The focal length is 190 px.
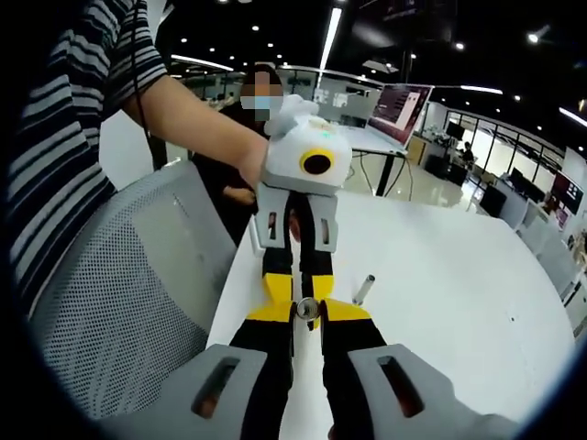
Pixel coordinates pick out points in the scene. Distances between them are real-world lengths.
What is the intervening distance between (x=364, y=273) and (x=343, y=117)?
5.480 meters

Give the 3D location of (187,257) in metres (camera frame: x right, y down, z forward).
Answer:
(-0.155, 0.053, 0.229)

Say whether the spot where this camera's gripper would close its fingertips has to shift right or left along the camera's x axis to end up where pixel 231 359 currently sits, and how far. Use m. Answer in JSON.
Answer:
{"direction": "left", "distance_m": 0.028}

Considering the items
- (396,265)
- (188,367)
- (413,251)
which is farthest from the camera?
(413,251)

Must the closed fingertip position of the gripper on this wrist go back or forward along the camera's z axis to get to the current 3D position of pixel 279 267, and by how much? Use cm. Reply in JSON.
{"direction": "forward", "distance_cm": 2.6}

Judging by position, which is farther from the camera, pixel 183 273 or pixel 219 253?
pixel 219 253

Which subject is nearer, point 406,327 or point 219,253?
point 406,327

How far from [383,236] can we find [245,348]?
0.407 metres

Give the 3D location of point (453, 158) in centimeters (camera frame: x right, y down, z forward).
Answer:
(386.7, -152.0, 365.9)

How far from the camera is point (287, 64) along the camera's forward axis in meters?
4.399

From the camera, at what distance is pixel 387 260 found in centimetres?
34.3

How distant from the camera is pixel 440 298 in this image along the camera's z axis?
264 millimetres

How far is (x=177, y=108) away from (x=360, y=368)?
0.314 m

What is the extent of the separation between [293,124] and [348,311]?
0.475ft

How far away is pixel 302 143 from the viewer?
5.65 inches

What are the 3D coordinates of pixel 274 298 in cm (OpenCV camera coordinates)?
(-2.0, 6.2, 14.0)

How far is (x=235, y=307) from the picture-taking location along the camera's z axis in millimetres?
234

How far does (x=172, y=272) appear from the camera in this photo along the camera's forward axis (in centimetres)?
19.8

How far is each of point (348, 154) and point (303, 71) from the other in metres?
6.056

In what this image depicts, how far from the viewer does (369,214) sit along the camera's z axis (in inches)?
19.05

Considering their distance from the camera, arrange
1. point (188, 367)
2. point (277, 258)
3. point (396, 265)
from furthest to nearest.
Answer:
point (396, 265)
point (277, 258)
point (188, 367)

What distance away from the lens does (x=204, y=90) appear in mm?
4243

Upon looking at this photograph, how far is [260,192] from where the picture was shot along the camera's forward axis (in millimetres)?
175

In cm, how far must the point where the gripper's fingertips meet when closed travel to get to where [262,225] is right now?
7.6

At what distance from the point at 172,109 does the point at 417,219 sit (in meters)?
0.617

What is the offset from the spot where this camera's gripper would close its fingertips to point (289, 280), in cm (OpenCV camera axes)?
(-1.4, -1.2, 2.5)

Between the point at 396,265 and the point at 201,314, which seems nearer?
the point at 201,314
